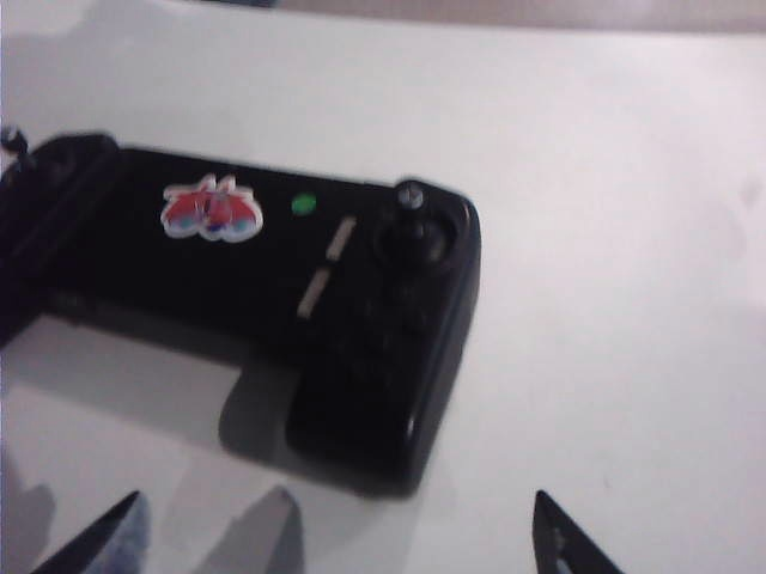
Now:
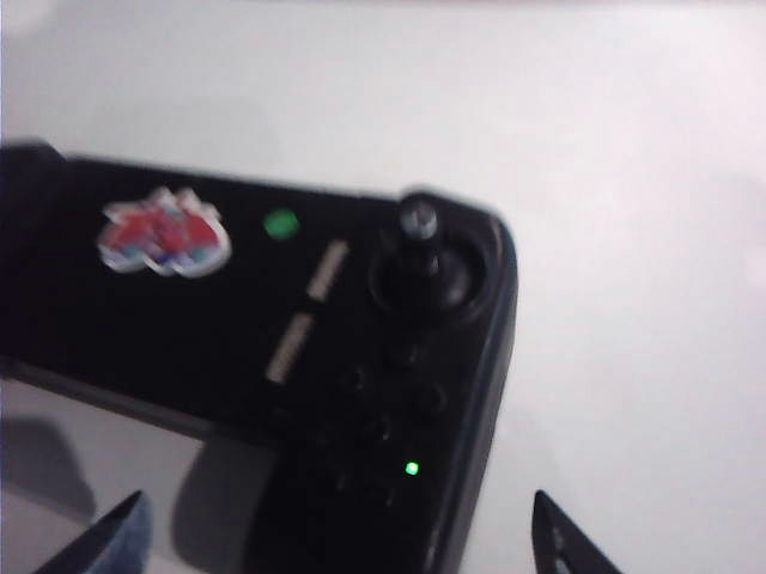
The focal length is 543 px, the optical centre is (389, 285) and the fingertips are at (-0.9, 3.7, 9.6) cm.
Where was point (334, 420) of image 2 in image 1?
[348, 334]
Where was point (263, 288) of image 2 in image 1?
[291, 250]
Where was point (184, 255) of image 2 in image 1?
[227, 226]
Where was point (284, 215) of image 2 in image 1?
[306, 197]
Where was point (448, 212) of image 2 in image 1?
[431, 191]
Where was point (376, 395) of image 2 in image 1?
[378, 320]
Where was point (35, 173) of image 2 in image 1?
[103, 160]
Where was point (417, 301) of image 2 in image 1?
[407, 257]
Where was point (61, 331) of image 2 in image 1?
[134, 281]
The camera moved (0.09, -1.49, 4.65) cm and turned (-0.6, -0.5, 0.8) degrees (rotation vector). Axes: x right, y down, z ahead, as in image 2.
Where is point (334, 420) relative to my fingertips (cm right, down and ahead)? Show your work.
In image 1: (348, 334)
Lens distortion: small
With the camera's turn undone = (348, 334) rotated by (0.6, 0.5, -0.8) degrees = (353, 329)
Parallax in y = 329 - 420 = -91 px
Pixels from centre = 329 - 285 = 44 px
Depth = (focal length * move down - pixels from centre * move ahead) / parallax = (543 * (-1.49) - 44 * 4.65) / (-91) = (-809.07 - 204.6) / (-91) = -1013.67 / (-91) = 11.1 cm
Right of the camera = (x - centre x) * depth / focal length = (334 - 389) * 11.1 / 543 = -1.1 cm
Down from the camera = (y - centre y) * depth / focal length = (420 - 285) * 11.1 / 543 = 2.8 cm
Offset = (right, down, depth) - fingertips = (-1.1, 2.8, 11.1) - (-0.9, 3.7, 9.6) = (-0.2, -0.9, 1.5) cm
Would closing now pinch that exact spot? no
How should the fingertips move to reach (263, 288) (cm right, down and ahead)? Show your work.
In image 1: (291, 250)
Lens distortion: small
With the camera's turn undone = (291, 250) rotated by (0.6, 0.5, -0.8) degrees = (295, 246)
Parallax in y = 246 - 288 = -42 px
Pixels from centre = 246 - 285 = -39 px
Depth = (focal length * move down - pixels from centre * move ahead) / parallax = (543 * (-1.49) - (-39) * 4.65) / (-42) = (-809.07 - (-181.35)) / (-42) = -627.72 / (-42) = 14.9 cm
Right of the camera = (x - centre x) * depth / focal length = (263 - 389) * 14.9 / 543 = -3.5 cm
Down from the camera = (y - centre y) * depth / focal length = (288 - 285) * 14.9 / 543 = 0.1 cm
Offset = (right, down, depth) - fingertips = (-3.5, 0.1, 14.9) - (-0.9, 3.7, 9.6) = (-2.6, -3.6, 5.3) cm
Would closing now pinch that exact spot? no
